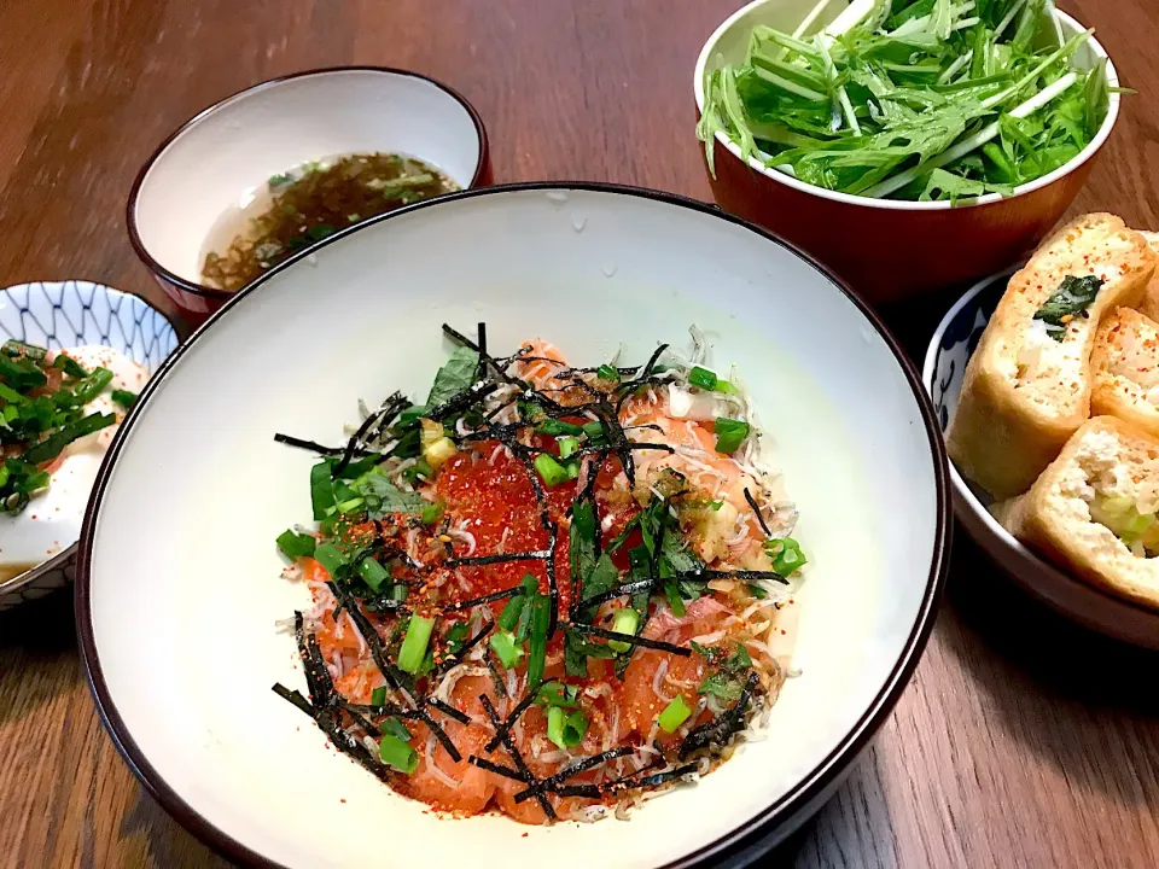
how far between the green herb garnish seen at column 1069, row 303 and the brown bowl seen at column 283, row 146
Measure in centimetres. approximately 26 centimetres
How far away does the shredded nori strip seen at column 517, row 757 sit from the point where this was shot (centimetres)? approximately 23 centimetres
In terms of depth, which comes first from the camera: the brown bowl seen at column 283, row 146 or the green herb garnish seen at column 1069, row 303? the green herb garnish
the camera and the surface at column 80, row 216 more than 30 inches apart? no
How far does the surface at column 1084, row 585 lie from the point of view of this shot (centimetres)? approximately 23 centimetres
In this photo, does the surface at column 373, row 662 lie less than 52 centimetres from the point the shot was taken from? yes
